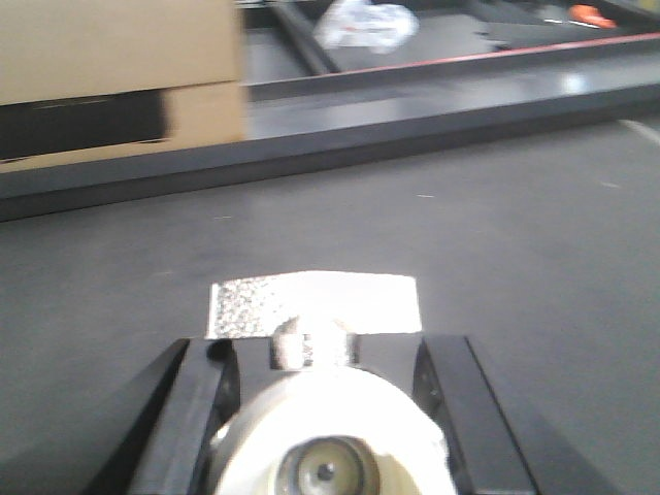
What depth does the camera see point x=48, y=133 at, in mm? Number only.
680

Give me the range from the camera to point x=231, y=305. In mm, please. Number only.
114

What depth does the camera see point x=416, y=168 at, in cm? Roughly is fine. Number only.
85

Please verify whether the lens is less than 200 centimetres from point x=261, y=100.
yes

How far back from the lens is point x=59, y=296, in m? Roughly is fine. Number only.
0.62

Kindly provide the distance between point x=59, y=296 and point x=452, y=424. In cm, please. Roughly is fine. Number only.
64

